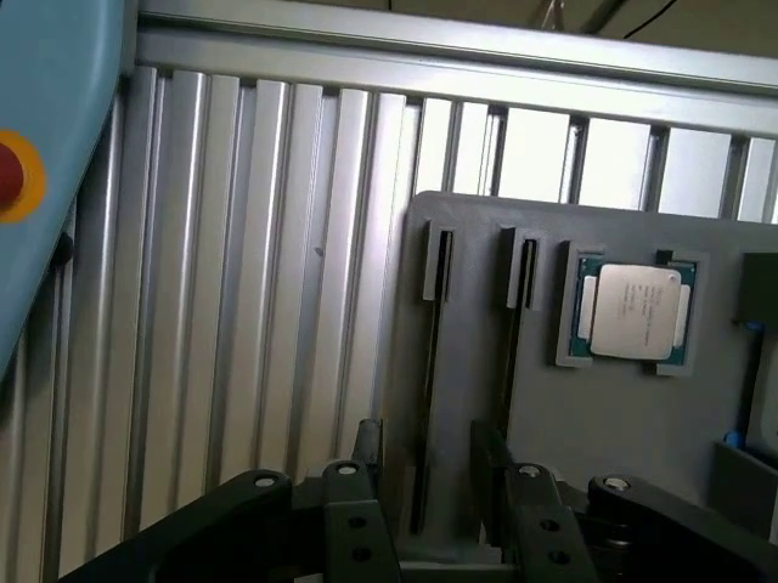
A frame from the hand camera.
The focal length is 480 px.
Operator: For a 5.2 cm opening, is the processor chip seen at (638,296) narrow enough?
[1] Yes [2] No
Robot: 1
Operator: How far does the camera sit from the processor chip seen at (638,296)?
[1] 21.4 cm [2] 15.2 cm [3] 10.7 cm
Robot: 1
